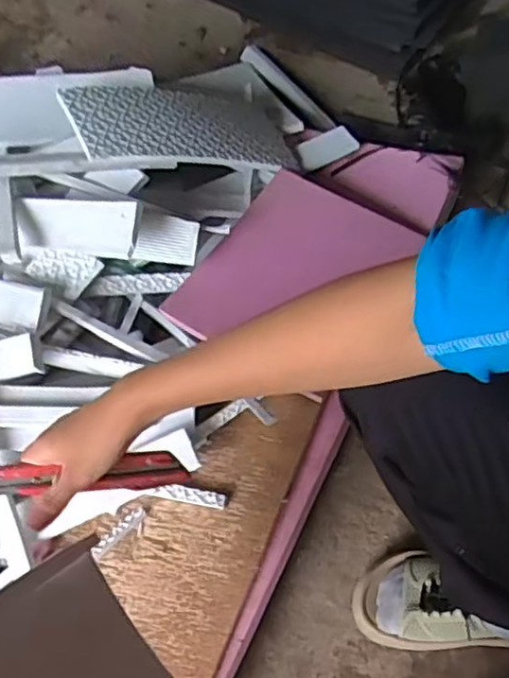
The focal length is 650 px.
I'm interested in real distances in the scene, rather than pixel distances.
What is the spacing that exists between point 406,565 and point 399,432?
0.320m

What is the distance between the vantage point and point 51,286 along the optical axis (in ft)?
2.591

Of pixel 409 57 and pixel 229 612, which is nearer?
pixel 229 612

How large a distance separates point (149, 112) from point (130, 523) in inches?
18.77

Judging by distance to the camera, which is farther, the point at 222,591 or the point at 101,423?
the point at 222,591

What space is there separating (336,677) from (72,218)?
1.886ft

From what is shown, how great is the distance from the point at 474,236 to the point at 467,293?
0.090 feet

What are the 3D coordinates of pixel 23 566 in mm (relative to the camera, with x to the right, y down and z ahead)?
(-241, 240, 679)

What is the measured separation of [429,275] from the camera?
330mm

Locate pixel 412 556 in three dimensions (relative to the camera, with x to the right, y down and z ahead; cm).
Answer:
(17.4, 23.9, 67.8)

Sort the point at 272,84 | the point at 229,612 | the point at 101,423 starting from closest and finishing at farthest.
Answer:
the point at 101,423, the point at 229,612, the point at 272,84

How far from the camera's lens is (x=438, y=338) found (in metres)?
0.330

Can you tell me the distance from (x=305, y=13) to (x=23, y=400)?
81.2 cm

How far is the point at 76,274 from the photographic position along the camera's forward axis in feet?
2.575

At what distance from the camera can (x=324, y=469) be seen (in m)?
0.701

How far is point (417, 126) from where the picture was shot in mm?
974

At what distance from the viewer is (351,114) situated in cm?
104.8

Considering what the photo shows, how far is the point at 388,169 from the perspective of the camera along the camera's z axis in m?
0.937

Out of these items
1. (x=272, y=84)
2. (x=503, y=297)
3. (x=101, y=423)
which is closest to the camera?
(x=503, y=297)

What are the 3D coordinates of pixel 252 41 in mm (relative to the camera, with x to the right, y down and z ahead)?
(2, -480, 1178)

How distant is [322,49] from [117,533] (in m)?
0.862

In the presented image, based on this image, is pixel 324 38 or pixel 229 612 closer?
pixel 229 612

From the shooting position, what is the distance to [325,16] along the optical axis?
1132 millimetres
